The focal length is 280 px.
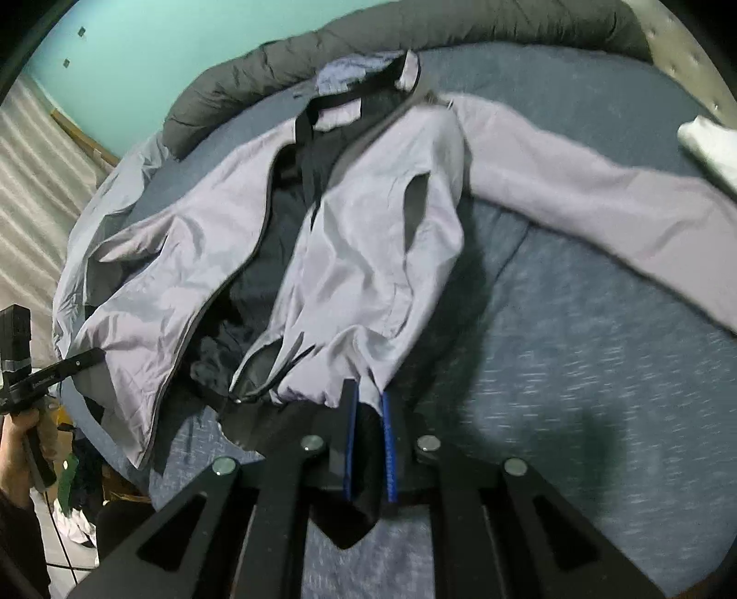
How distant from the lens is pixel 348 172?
250 mm

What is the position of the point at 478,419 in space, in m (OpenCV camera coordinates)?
(0.080, 0.074, 0.184)

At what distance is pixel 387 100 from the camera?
1.174ft

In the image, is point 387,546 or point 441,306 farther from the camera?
point 441,306

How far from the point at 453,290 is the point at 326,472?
198 mm

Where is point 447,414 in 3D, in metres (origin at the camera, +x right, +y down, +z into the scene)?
(0.059, 0.072, 0.195)

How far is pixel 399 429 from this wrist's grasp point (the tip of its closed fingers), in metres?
0.039

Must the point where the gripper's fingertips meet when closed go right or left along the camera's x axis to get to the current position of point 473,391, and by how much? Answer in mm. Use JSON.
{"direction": "right", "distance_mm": 77}

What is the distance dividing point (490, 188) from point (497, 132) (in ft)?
0.294

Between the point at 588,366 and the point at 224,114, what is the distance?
109.2cm

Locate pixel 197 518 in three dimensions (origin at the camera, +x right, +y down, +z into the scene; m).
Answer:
(-0.045, 0.054, 0.051)

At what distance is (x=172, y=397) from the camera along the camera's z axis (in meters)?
0.280

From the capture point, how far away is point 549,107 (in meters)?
0.272

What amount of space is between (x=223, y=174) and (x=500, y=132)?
461 millimetres

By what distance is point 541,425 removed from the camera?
0.160 metres

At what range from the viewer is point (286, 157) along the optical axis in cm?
36.0

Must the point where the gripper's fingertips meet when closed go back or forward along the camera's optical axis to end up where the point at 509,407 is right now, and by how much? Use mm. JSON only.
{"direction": "forward", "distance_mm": 49}

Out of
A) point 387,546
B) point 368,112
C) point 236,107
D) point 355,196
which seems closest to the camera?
point 387,546

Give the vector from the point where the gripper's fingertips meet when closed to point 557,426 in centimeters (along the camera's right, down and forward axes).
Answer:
(12.9, 4.0, 2.4)

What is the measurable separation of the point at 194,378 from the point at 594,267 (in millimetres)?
403

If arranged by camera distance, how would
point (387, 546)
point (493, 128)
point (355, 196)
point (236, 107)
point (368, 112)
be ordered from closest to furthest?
1. point (387, 546)
2. point (355, 196)
3. point (493, 128)
4. point (368, 112)
5. point (236, 107)

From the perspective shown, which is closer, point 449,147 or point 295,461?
point 295,461

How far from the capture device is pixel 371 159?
24.9 centimetres

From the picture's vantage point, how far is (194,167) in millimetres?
634

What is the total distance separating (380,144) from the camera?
0.257 meters

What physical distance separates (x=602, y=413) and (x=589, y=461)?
0.034m

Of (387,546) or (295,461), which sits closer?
(295,461)
